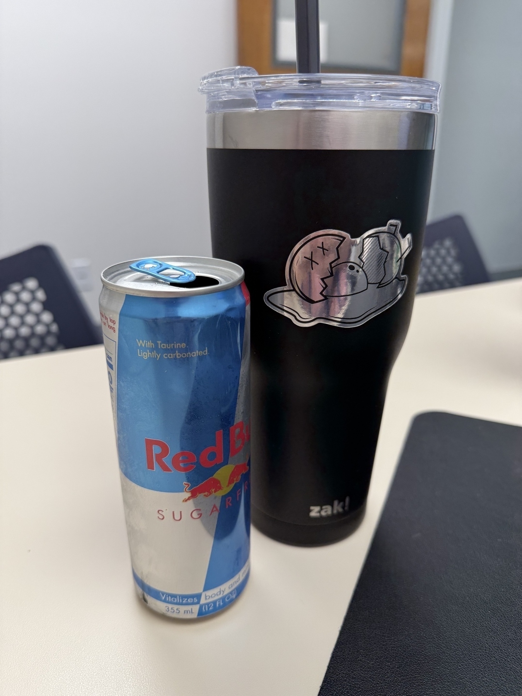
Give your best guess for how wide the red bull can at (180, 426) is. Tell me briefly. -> Just about 5.4 cm.
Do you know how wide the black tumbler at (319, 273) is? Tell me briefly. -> 8.7 cm, roughly.
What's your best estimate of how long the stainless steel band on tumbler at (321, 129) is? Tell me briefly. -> 9.2 cm.
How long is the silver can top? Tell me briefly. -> Somewhere around 6.0 cm.
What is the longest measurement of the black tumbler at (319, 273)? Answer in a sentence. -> I'd guess 20.1 cm.
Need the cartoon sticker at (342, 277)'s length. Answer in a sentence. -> It's about 6.5 cm long.
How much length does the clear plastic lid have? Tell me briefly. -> Best guess, 9.7 cm.
